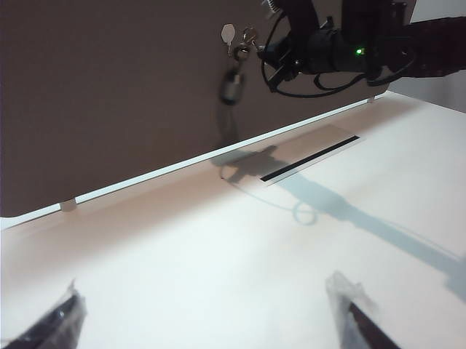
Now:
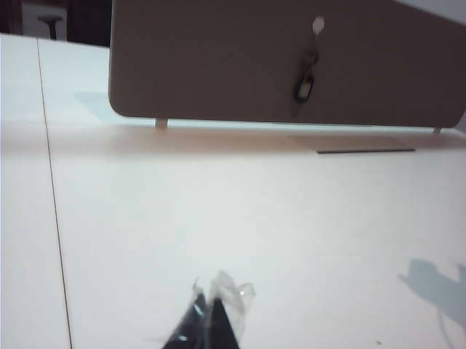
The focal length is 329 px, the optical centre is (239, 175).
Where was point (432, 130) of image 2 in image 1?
[366, 101]
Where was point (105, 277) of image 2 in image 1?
out of view
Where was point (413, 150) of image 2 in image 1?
[356, 137]
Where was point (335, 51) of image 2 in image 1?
[254, 58]
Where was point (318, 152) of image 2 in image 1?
[262, 179]
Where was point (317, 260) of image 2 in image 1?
out of view
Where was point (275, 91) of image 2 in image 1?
[198, 121]
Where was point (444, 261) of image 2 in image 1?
[428, 305]
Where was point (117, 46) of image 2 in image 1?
out of view
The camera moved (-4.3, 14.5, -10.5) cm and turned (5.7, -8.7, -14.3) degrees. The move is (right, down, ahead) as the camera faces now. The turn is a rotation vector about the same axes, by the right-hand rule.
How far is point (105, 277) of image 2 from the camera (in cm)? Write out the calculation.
Match in image 1: out of view, so can't triangulate
Depth ≈ 31.5 cm
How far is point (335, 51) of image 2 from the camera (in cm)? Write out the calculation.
Match in image 1: (254, 58)
Lens distortion: small
Corrected for the turn = (254, 58) rotated by (-5.7, 8.7, 14.3) degrees = (328, 104)
Parallax in y = 104 - 51 = 53 px
Pixels from centre = 104 - 175 = -71 px
Depth = (focal length · move down - pixels from centre · move ahead) / parallax = (329 · 14.5 - (-71) · (-10.5)) / 53 = (4770.5 - 745.5) / 53 = 4025 / 53 = 75.9 cm
